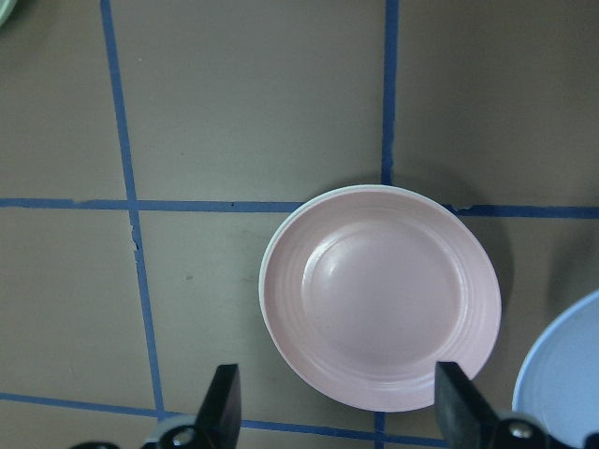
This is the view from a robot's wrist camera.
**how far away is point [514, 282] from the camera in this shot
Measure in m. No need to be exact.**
0.38m

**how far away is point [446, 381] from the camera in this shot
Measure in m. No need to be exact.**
0.14m

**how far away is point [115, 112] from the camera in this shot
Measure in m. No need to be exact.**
0.40m

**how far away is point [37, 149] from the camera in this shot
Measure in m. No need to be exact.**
0.43m

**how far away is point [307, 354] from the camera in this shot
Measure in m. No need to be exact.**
0.42m

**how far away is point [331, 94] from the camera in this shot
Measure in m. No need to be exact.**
0.37m

